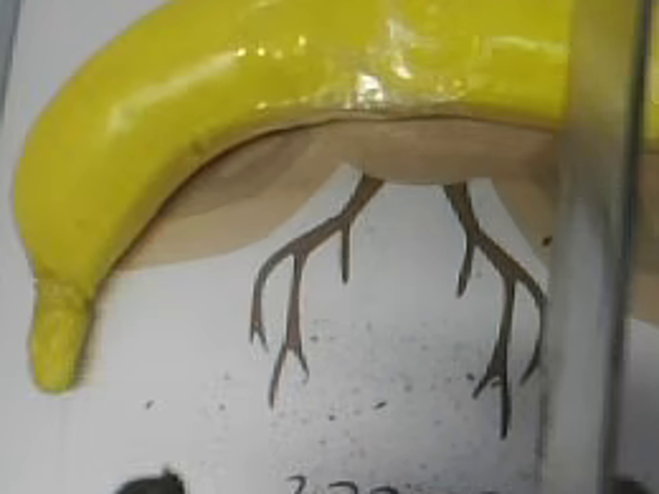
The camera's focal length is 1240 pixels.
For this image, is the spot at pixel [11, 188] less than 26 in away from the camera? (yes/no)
Yes.

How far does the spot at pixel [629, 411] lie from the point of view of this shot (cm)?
27.4 cm.

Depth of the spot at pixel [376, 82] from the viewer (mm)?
262 mm.

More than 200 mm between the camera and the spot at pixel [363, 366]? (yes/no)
Yes.

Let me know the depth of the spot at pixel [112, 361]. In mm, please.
288 mm.

